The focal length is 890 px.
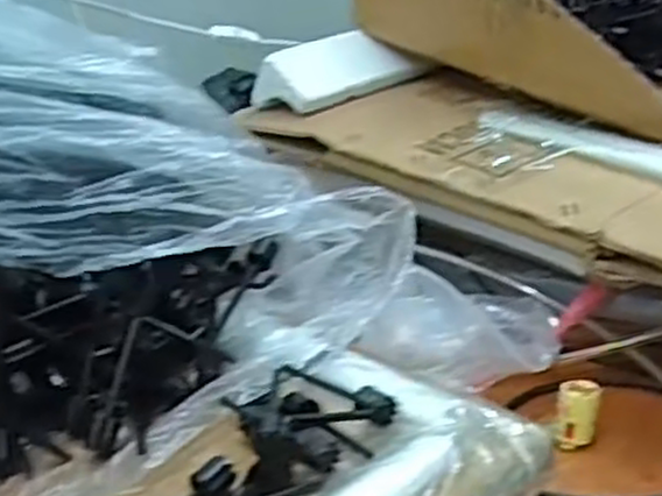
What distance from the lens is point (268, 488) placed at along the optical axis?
0.363 metres

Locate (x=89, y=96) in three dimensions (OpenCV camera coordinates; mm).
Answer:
(-131, -82, 481)

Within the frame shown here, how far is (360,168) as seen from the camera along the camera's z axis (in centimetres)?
77.1

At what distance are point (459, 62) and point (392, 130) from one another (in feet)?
0.366

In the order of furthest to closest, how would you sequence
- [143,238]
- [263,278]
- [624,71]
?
[624,71], [263,278], [143,238]

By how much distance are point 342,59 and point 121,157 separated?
0.490 m

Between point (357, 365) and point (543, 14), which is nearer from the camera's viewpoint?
point (357, 365)

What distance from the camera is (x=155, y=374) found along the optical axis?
1.435 feet

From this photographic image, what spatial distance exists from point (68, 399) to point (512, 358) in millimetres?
313

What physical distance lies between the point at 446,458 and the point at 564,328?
35.2 cm

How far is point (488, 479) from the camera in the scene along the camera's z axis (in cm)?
36.4

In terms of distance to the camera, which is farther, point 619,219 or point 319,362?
point 619,219

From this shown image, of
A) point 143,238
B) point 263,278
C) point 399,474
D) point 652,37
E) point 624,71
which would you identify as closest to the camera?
point 399,474

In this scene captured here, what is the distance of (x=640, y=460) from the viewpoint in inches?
22.71

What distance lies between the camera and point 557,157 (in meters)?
0.710

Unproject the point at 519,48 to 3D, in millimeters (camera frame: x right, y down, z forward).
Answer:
(164, -175, 778)

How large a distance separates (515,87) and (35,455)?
0.541 m

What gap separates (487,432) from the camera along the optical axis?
38.9 cm

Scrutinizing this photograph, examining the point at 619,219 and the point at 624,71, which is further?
the point at 624,71

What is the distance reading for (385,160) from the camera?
2.462ft

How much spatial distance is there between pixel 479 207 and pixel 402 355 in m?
0.132

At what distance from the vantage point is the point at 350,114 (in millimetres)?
824

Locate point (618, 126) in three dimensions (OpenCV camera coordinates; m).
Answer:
(0.236, -0.100, 0.731)
